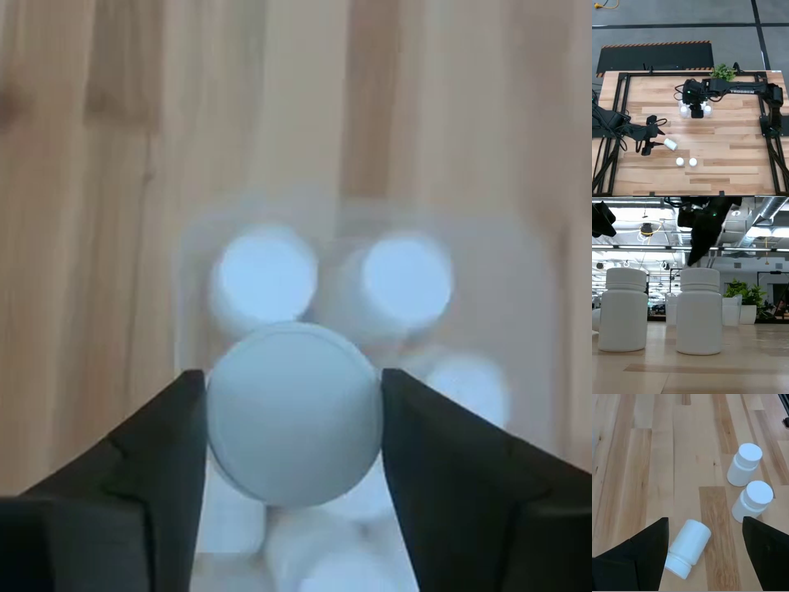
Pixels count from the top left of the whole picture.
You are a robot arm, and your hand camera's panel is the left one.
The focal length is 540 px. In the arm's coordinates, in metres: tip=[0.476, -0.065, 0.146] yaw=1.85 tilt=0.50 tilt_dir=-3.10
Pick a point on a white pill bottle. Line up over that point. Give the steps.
White pill bottle: at (293, 413)
Spot straight below the gripper: (294, 390)
Gap right in the picture ≈ -0.001 m
Gap up in the picture ≈ -0.004 m
Picture right, in the arm's axes = (cos(yaw), sin(yaw)) = (cos(1.85), sin(1.85)) = (-0.276, 0.961)
Picture up, in the arm's axes = (-sin(yaw), cos(yaw)) = (-0.961, -0.276)
Move = gap right × picture right + gap up × picture up = -0.001 × (-0.276, 0.961) + (-0.004) × (-0.961, -0.276) = (0.004, 0.000) m
New position = tip + move = (0.476, -0.065) + (0.004, 0.000) = (0.480, -0.065) m
Length of the move = √(0.004² + 0.000²) = 0.004 m
Lined up to begin with (within 0.02 m)? 0.004 < 0.02, so yes
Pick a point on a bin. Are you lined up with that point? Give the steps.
Bin: at (538, 262)
Spot straight below the gripper: (294, 390)
Gap right in the picture ≈ 0.169 m
Gap up in the picture ≈ 0.061 m
Picture right, in the arm's axes = (cos(yaw), sin(yaw)) = (cos(1.85), sin(1.85)) = (-0.276, 0.961)
Picture up, in the arm's axes = (-sin(yaw), cos(yaw)) = (-0.961, -0.276)
Move = gap right × picture right + gap up × picture up = 0.169 × (-0.276, 0.961) + 0.061 × (-0.961, -0.276) = (-0.105, 0.146) m
New position = tip + move = (0.476, -0.065) + (-0.105, 0.146) = (0.371, 0.081) m
Length of the move = √((-0.105)² + 0.146²) = 0.180 m
Lined up (within 0.02 m)? 0.180 ≥ 0.02, so no
